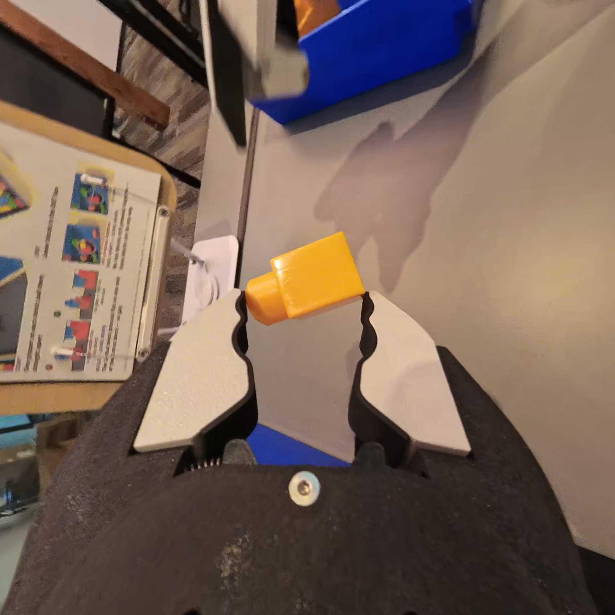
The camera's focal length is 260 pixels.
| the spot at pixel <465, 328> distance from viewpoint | 24.5 cm. |
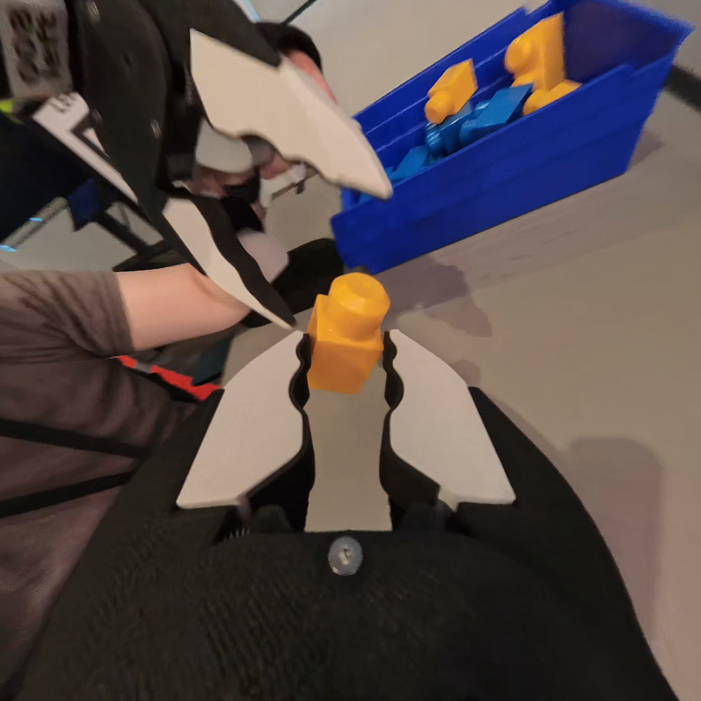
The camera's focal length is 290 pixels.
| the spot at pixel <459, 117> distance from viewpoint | 34.2 cm. |
